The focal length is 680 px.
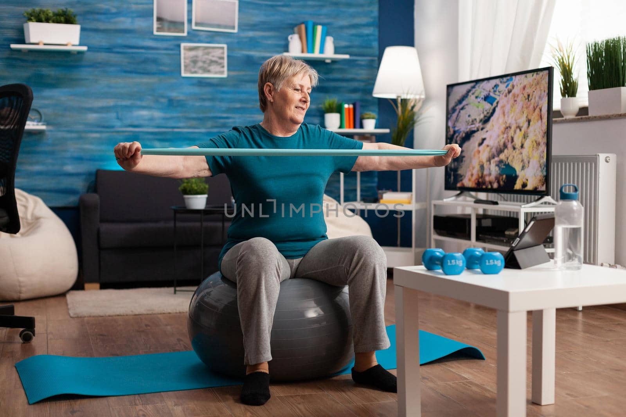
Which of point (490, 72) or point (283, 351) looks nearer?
point (283, 351)

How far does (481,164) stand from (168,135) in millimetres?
2423

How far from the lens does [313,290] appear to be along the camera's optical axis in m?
2.21

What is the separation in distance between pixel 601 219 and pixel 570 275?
2.07 meters

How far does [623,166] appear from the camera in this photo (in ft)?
11.5

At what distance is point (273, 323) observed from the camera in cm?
214

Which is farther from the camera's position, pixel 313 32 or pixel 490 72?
pixel 313 32

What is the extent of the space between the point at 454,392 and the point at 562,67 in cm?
234

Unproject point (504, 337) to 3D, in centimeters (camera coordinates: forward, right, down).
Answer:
(145, 41, 27)

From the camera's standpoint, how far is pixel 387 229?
5.53m

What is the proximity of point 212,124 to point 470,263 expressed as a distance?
3.76 metres

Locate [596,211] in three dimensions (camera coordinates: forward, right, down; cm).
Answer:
(350, 146, 1)

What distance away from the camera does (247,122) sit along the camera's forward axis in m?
5.27

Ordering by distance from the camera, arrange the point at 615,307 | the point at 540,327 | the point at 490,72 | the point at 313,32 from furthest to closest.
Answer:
the point at 313,32 > the point at 490,72 > the point at 615,307 > the point at 540,327

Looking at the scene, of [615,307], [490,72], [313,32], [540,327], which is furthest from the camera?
[313,32]

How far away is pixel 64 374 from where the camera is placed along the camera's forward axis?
228 cm

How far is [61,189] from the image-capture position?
193 inches

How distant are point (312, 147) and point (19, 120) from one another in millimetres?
1315

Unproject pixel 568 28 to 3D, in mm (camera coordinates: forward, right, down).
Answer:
(3967, 1491, -1053)

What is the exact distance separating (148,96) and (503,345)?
13.5 ft

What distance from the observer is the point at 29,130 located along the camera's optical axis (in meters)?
4.78

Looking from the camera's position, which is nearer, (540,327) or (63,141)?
(540,327)

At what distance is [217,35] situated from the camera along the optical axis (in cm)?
520
